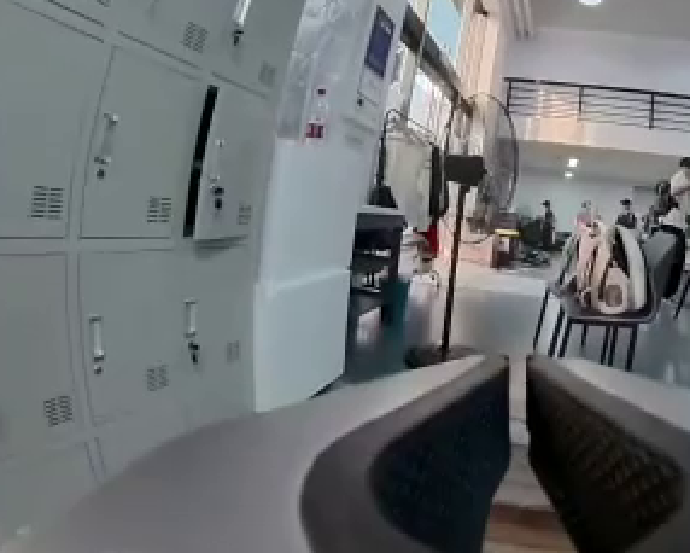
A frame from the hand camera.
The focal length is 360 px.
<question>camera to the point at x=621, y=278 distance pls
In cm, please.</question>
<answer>131.1 centimetres</answer>
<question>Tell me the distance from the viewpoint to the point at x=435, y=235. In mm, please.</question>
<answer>3625 millimetres</answer>
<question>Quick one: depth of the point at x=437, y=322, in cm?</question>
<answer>268.4 centimetres</answer>
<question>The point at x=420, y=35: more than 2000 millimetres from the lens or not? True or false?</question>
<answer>true</answer>
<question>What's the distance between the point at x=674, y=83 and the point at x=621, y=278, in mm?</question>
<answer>5796 millimetres</answer>
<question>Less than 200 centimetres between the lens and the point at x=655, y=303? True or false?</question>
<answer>true</answer>
